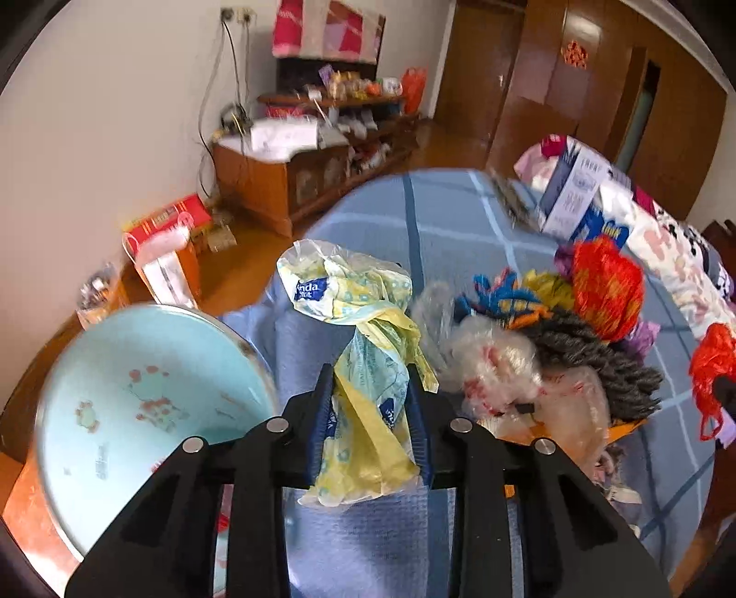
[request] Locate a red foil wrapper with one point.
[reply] x=607, y=286
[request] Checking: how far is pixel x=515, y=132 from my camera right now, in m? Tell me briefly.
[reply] Approximately 2.464 meters.
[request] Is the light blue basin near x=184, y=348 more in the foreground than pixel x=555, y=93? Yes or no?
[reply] Yes
